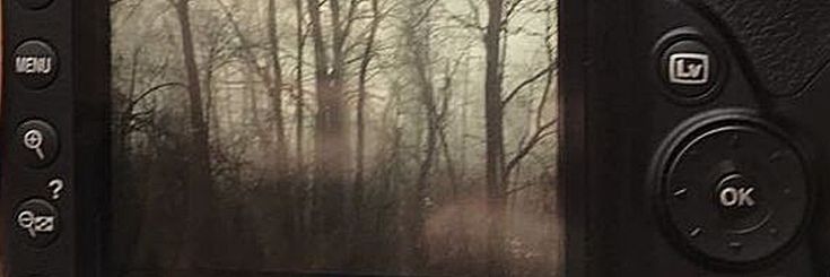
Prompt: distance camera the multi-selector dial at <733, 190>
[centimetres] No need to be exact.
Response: 30 centimetres

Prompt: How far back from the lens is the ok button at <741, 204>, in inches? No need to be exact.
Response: 12 inches

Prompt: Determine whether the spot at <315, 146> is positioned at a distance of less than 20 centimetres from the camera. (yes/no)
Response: no

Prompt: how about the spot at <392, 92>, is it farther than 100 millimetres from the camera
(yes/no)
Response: yes

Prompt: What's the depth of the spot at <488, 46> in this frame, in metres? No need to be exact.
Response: 0.31 metres

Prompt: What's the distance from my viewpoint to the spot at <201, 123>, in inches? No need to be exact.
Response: 13 inches

